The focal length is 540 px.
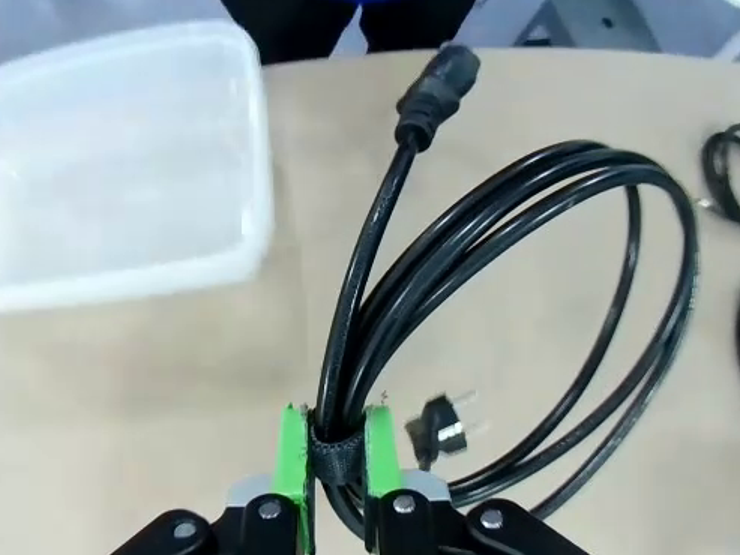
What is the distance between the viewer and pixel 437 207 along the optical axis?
0.49 metres

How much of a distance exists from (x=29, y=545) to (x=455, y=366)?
0.43 m

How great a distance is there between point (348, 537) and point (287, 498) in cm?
34.9

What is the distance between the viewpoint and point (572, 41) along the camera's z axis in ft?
3.73

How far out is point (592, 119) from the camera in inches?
20.91

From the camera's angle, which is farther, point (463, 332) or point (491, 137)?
point (491, 137)

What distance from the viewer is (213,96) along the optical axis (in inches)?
18.29

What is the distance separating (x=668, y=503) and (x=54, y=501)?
0.57 meters

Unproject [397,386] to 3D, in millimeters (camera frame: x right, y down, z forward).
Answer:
(23, 91, 449)

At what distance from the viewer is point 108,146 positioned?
473mm

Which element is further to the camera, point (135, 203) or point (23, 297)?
point (135, 203)

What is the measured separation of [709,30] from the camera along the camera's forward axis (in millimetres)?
1728

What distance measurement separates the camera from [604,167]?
15.1 centimetres

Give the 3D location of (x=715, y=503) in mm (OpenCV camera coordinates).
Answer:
(354, 221, 439)

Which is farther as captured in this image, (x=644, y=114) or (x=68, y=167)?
(x=644, y=114)

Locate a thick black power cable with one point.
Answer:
[566,308]

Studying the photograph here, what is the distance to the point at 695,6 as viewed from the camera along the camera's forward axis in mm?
1758

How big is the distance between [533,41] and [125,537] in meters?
1.42
